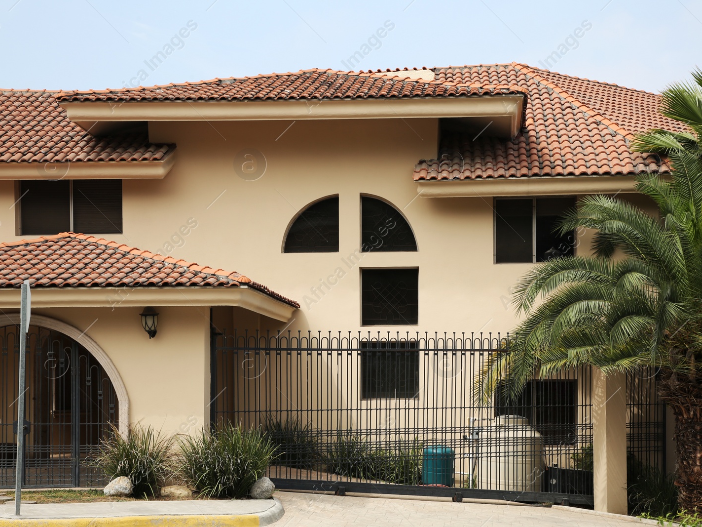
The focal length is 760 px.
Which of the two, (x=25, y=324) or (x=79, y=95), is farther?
(x=79, y=95)

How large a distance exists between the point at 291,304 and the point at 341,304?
3.78 feet

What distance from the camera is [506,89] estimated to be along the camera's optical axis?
47.0ft

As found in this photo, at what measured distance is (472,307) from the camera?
14.7m

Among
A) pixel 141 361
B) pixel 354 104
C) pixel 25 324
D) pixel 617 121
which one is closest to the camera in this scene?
pixel 25 324

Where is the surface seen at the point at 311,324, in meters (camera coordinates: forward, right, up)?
(14.89, -0.77, -1.20)

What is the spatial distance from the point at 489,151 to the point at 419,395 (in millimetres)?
5036

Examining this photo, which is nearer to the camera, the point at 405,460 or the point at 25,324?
the point at 25,324

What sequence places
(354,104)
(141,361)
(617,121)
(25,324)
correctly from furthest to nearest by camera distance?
1. (617,121)
2. (354,104)
3. (141,361)
4. (25,324)

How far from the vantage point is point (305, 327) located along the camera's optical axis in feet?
48.9

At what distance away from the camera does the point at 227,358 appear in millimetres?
13252

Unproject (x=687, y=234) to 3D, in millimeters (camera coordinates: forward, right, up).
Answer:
(10850, 4806, 416)

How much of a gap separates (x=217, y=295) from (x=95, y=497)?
10.7 ft

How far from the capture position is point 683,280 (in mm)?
10819

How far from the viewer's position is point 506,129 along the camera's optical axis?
1538 cm

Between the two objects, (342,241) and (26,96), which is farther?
(26,96)

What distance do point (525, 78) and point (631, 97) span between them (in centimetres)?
370

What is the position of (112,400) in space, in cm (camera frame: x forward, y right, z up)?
(1454, -457, -263)

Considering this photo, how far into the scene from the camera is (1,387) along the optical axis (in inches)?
562

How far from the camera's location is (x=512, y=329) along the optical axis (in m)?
14.6

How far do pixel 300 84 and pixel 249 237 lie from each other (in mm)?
3435

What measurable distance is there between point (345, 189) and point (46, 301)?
6238 millimetres

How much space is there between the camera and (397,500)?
1196 centimetres
